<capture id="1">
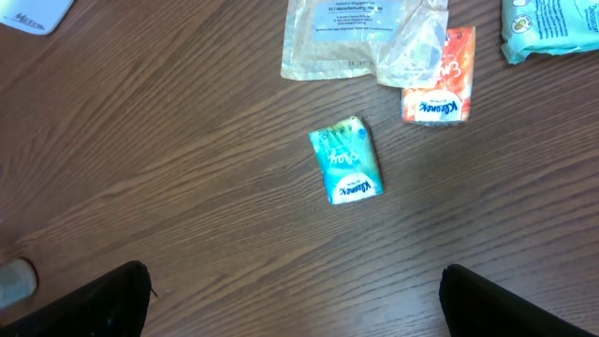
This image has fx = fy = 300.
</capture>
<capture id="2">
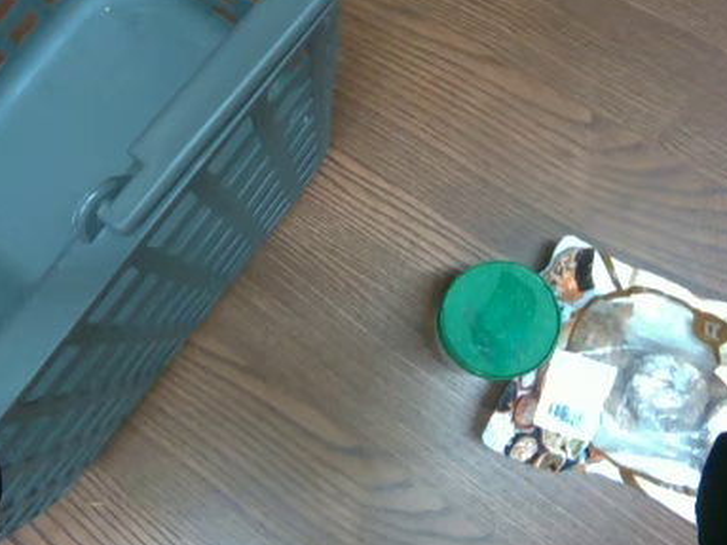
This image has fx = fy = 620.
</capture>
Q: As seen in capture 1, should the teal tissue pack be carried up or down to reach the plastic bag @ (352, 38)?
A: Up
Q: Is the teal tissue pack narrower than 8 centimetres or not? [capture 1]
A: Yes
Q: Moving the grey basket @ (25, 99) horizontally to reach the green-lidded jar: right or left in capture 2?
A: Right
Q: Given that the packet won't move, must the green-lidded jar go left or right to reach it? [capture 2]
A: Right
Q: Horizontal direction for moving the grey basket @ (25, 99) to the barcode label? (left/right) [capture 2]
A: Right
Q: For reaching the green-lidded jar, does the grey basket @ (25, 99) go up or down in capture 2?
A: Down
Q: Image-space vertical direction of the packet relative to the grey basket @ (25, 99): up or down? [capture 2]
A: Down
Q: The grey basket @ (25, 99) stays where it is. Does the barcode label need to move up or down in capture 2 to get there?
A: Up
